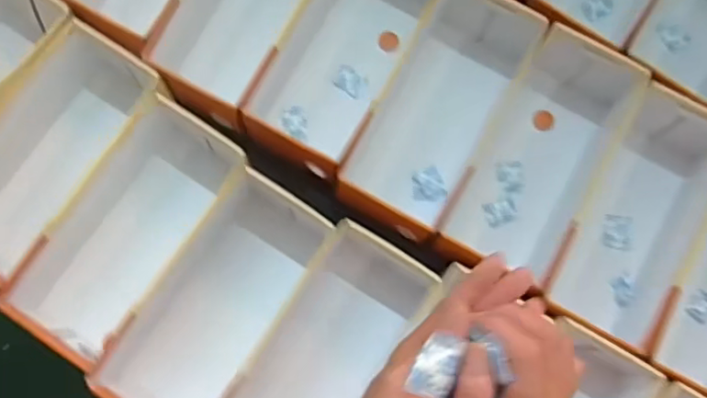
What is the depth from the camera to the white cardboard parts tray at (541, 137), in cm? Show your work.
Edge pixels: (589, 38), (473, 262)
Real size across the view: about 28.8 cm
Size in the image = sqrt((589 - 473)^2 + (262 - 38)^2) = 252 px
Focal length: about 580 px
Distance = focal length * real size / size in the image = 580 * 28.8 / 252 = 66.3 cm
